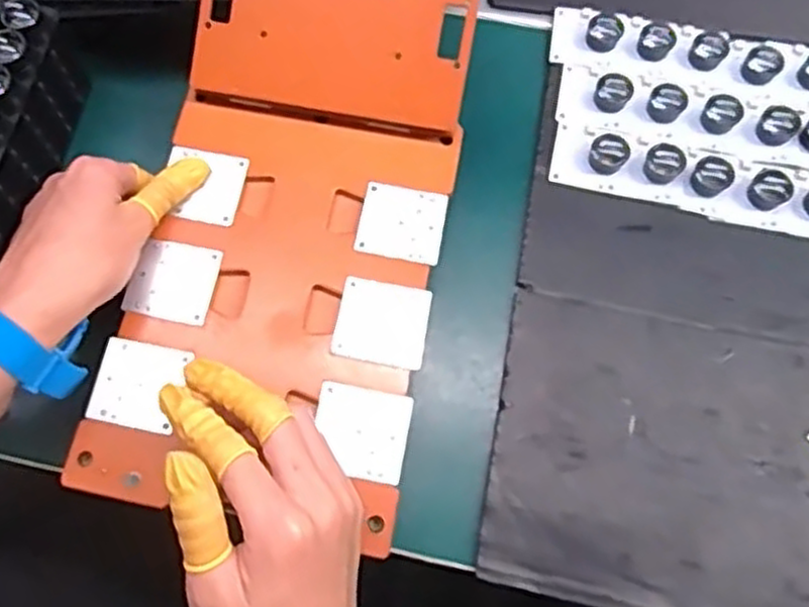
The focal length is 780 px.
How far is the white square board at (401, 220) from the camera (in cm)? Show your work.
Endpoints: (358, 217), (443, 232)
Physical span ≈ 4.9 cm
Apparent span = √((443 - 358)² + (232 - 217)²) = 86 px
Depth = focal length × physical span / apparent span = 780 × 4.9 / 86 = 44.4 cm
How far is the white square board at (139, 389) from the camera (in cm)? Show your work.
Endpoints: (151, 344), (125, 428)
Physical span ≈ 4.7 cm
Apparent span = √((151 - 125)² + (428 - 344)²) = 88 px
Depth = focal length × physical span / apparent span = 780 × 4.7 / 88 = 41.7 cm
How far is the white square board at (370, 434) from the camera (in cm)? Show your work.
Endpoints: (314, 422), (407, 441)
Physical span ≈ 4.9 cm
Apparent span = √((407 - 314)² + (441 - 422)²) = 95 px
Depth = focal length × physical span / apparent span = 780 × 4.9 / 95 = 40.2 cm
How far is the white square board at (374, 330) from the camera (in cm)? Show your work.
Endpoints: (336, 317), (427, 332)
Physical span ≈ 5.0 cm
Apparent span = √((427 - 336)² + (332 - 317)²) = 92 px
Depth = focal length × physical span / apparent span = 780 × 5.0 / 92 = 42.4 cm
